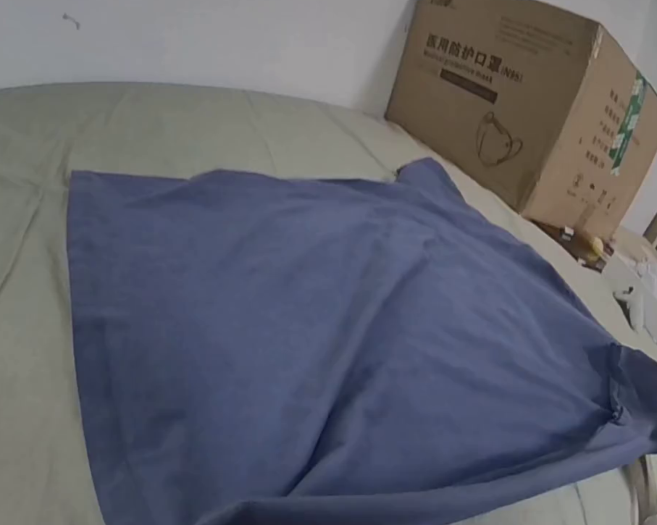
the surface at x=444, y=278 camera depth (centimetres) = 43.7
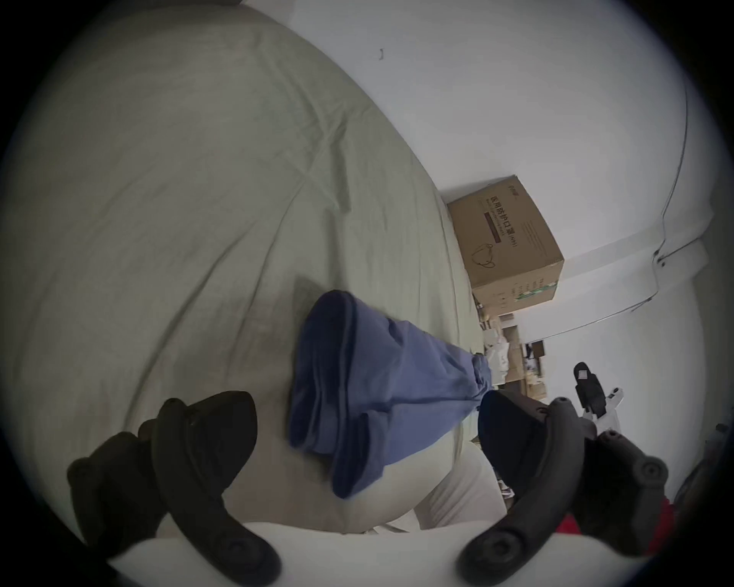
the surface at x=535, y=308 camera depth (centimetres) = 253.5
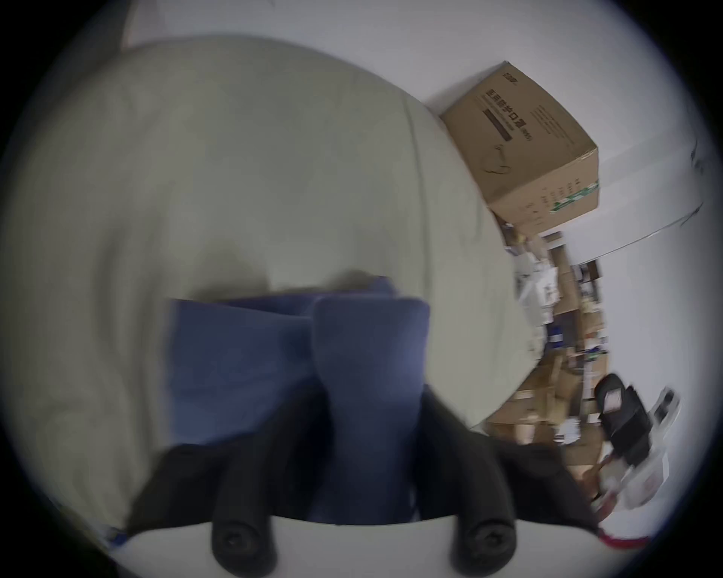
the surface at x=360, y=224 camera depth (centimetres) = 26.9
